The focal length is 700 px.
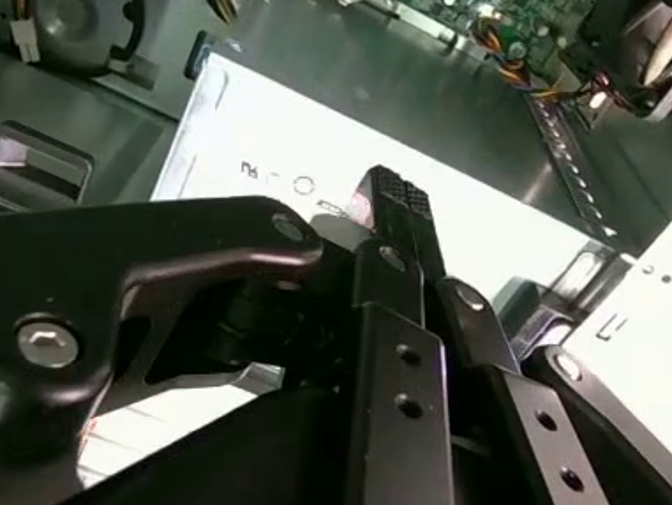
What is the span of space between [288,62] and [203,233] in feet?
0.419

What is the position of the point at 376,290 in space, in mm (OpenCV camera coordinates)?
(6, 6, 111)

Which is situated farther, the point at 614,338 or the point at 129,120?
the point at 129,120

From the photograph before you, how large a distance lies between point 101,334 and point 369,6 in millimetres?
264

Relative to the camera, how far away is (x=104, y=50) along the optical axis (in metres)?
0.349

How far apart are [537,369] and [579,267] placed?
11.7 cm

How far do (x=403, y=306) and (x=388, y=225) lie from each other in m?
0.033

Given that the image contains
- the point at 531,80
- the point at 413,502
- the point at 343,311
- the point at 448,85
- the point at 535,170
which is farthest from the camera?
the point at 531,80

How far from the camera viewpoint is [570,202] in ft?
0.777

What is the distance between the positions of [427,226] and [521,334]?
0.098m

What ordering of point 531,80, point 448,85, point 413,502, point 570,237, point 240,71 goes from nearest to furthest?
point 413,502, point 240,71, point 570,237, point 448,85, point 531,80

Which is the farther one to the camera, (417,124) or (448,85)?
(448,85)

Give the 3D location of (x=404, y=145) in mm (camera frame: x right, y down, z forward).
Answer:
(20, -32, 207)

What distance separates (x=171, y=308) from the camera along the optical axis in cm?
9.7

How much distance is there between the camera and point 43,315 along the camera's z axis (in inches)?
2.93

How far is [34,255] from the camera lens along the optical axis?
8.2cm

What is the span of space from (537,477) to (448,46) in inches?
11.00

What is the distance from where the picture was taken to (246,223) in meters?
0.109

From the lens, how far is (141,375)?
0.098m

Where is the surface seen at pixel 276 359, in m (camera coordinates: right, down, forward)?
(-0.010, 0.017, 0.112)

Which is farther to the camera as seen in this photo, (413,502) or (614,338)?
(614,338)

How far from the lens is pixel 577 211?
232 mm

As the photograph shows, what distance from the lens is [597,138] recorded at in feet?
0.976
